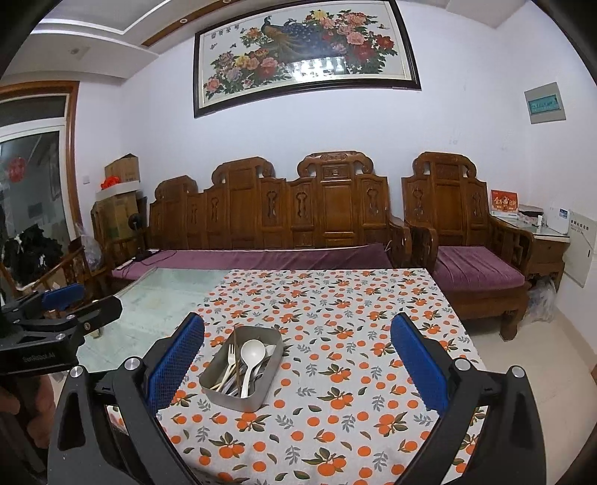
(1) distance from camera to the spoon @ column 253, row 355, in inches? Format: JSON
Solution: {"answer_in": 18.3}
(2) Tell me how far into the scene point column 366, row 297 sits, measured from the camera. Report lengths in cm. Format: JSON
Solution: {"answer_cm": 71.0}
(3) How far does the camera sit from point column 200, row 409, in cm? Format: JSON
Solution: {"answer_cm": 34.8}
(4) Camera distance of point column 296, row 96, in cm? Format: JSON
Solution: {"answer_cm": 140.3}
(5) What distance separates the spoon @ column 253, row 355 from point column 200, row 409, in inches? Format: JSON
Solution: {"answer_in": 6.8}
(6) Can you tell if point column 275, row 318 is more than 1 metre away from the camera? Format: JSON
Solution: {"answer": false}
